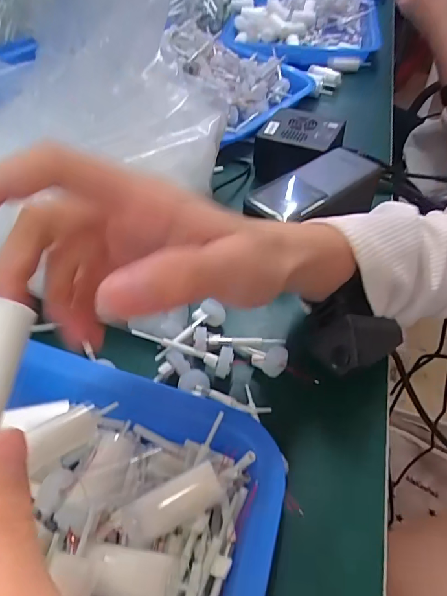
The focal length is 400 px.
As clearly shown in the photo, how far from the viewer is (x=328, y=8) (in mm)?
762

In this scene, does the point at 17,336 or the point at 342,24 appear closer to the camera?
the point at 17,336

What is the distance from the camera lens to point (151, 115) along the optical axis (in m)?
0.455

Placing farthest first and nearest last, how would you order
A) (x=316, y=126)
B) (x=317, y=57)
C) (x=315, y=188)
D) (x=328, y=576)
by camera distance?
(x=317, y=57)
(x=316, y=126)
(x=315, y=188)
(x=328, y=576)

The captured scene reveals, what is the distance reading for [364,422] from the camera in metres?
0.247

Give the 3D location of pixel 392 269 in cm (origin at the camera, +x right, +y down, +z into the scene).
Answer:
(9.6, -1.6, 22.9)

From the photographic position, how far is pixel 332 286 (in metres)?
0.233

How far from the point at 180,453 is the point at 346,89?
0.581m

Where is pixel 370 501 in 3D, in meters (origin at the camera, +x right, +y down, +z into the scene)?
(0.083, 0.115, 0.229)

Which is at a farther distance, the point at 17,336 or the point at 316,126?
the point at 316,126

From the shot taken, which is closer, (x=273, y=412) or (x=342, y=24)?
(x=273, y=412)

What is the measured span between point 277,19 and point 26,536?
82.7cm

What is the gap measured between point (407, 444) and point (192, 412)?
0.701m

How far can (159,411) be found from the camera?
9.32 inches

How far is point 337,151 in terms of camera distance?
15.19 inches

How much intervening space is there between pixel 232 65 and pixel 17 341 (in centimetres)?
54.3

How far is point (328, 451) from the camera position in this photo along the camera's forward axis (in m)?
0.243

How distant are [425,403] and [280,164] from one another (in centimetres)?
68.6

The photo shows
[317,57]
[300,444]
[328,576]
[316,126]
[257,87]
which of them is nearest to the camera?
[328,576]

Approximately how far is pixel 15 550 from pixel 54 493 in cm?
10.3

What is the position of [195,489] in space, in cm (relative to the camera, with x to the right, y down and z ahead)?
(-1.3, 9.2, 19.4)

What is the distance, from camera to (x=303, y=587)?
0.695 feet

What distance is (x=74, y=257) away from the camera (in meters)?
0.184
